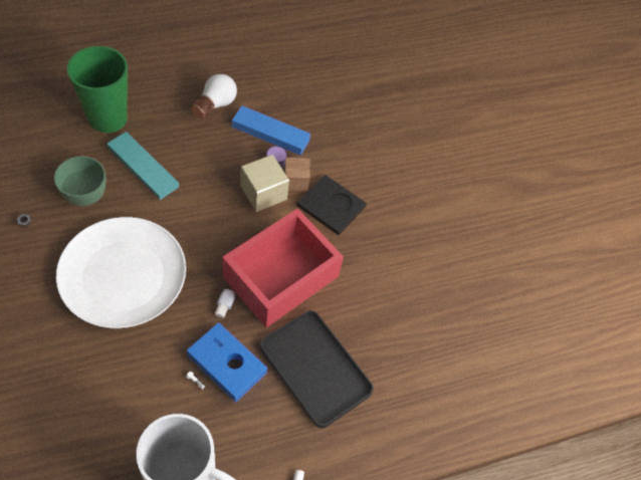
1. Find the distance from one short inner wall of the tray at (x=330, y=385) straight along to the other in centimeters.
13 cm
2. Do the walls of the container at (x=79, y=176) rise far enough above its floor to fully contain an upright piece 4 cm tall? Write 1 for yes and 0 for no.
0
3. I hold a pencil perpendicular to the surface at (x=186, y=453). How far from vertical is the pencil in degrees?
0 degrees
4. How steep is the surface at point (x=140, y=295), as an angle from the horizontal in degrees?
0 degrees
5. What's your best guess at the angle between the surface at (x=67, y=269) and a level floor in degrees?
24 degrees
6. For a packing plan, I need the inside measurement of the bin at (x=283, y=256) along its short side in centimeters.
8 cm
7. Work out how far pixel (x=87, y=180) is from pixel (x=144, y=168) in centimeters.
8 cm
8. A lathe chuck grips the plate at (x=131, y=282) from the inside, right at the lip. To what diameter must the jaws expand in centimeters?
16 cm
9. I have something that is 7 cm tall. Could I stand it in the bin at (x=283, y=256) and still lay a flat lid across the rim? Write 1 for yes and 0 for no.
0
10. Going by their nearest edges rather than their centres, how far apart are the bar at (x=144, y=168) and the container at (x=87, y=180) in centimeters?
4 cm
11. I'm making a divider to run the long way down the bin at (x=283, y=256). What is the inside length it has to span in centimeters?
11 cm
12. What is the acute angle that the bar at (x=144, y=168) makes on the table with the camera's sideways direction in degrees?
46 degrees
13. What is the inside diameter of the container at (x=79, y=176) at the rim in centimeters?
6 cm
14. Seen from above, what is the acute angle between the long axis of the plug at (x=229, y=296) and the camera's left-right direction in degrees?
72 degrees
